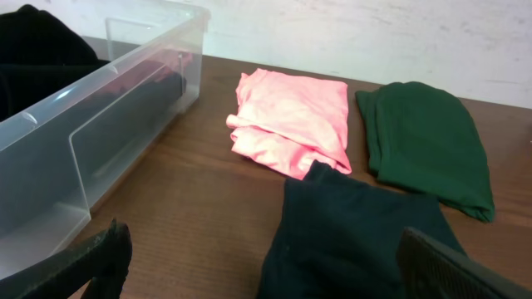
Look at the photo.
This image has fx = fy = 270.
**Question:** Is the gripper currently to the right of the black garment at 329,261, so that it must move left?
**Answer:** No

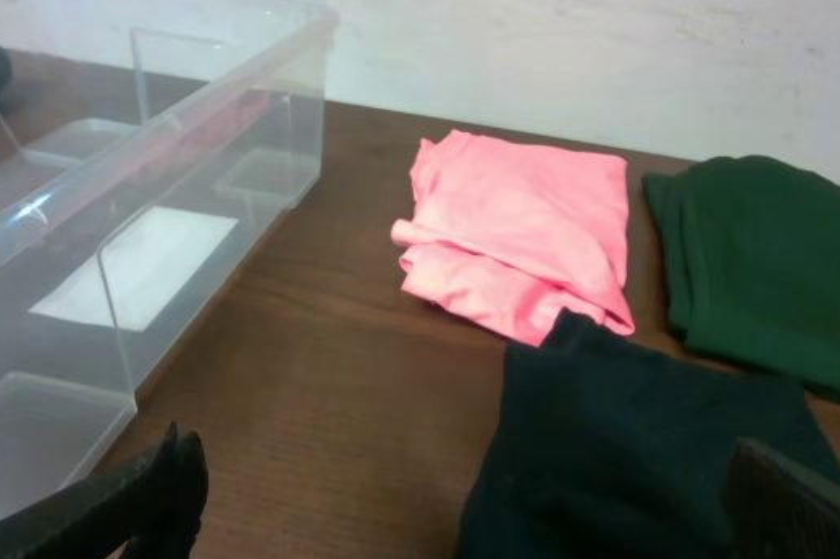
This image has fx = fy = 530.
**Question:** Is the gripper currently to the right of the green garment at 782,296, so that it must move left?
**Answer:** No

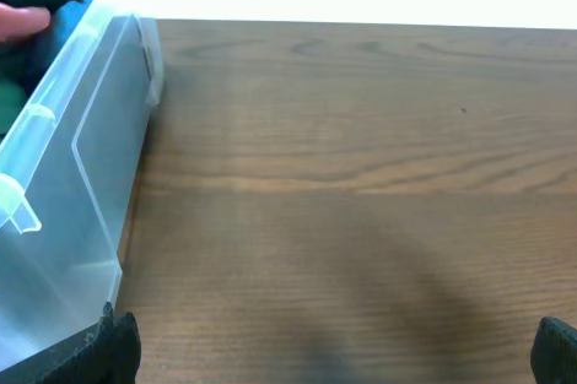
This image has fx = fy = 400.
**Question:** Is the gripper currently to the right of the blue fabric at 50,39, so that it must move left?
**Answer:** Yes

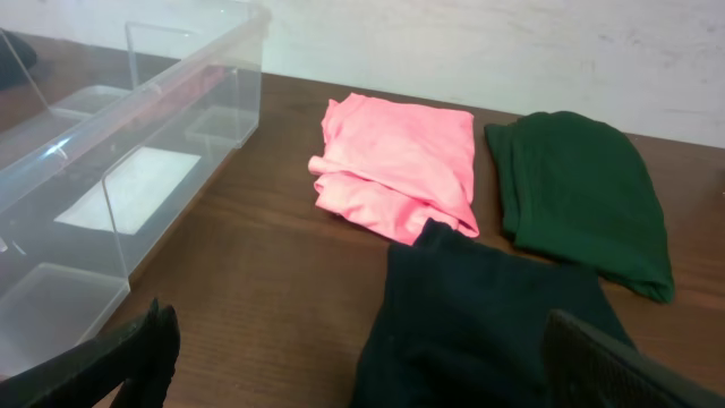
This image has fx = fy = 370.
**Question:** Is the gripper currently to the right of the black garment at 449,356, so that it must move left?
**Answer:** No

